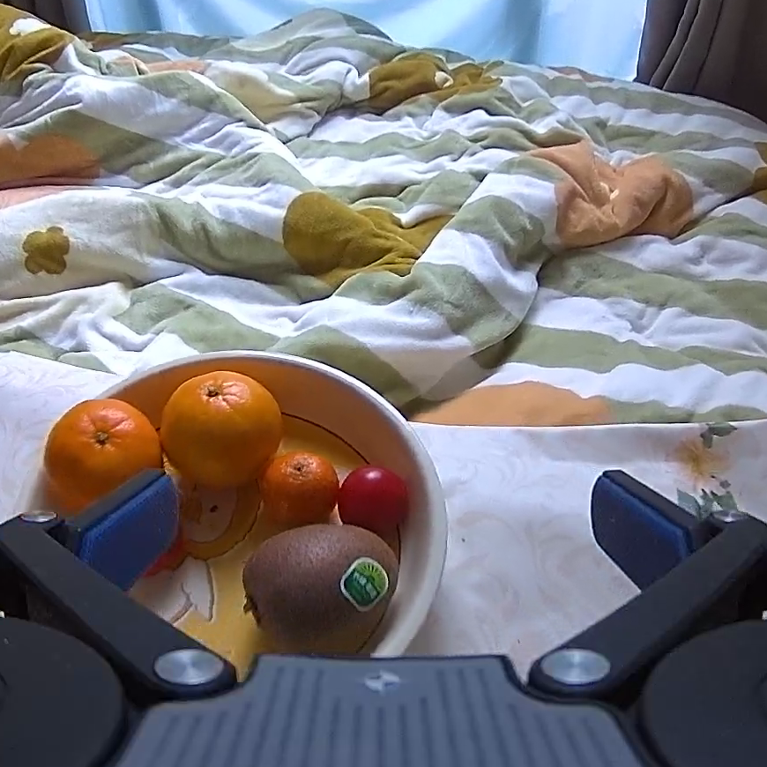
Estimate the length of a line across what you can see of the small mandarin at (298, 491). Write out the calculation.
Actual size ≈ 3.4 cm
Edge pixels: (261, 494), (337, 489)
Size in pixels = √((337 - 261)² + (494 - 489)²) = 76 px
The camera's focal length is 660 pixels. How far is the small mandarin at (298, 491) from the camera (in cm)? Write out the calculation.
Depth = focal length · actual size / size in pixels = 660 · 3.4 / 76 = 29.5 cm
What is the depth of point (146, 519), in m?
0.110
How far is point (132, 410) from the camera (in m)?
0.290
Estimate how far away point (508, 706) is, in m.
0.051
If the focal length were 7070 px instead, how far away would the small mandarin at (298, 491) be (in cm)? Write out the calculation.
Depth = focal length · actual size / size in pixels = 7070 · 3.4 / 76 = 316.3 cm
